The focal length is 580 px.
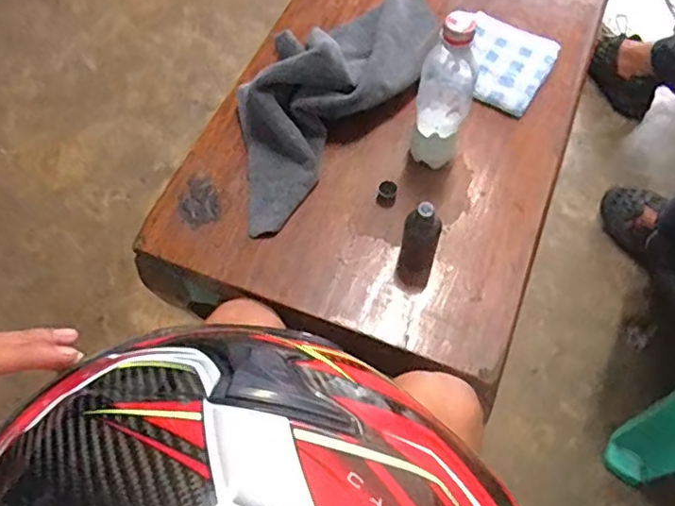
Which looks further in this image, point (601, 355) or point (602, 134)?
point (602, 134)

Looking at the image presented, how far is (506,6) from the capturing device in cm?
78.1

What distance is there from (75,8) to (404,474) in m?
1.56

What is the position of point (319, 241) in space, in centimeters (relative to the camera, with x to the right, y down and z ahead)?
(-1.9, -1.3, 62.2)

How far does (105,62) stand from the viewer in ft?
4.59

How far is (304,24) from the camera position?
30.38 inches

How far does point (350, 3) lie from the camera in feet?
2.59

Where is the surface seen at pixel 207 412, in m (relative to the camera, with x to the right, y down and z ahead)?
(-0.056, 0.069, 0.254)

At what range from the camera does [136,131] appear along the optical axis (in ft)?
4.31

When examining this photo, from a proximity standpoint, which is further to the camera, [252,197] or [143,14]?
[143,14]

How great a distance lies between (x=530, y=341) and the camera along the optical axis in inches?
43.19

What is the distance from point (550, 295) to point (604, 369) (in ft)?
0.56

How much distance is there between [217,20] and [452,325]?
3.850ft

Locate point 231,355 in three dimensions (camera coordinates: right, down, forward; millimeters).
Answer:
(-52, 50, 288)

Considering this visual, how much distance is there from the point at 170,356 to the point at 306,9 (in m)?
0.61

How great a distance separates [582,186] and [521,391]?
496mm

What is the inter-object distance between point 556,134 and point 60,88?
116.7 cm

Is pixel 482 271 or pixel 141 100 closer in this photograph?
pixel 482 271

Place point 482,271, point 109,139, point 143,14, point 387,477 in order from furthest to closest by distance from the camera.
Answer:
point 143,14 → point 109,139 → point 482,271 → point 387,477

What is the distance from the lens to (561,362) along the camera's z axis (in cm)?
106.9

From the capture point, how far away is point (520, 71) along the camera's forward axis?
718 millimetres

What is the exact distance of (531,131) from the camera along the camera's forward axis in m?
0.68

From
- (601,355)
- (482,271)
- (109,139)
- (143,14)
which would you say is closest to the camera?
(482,271)
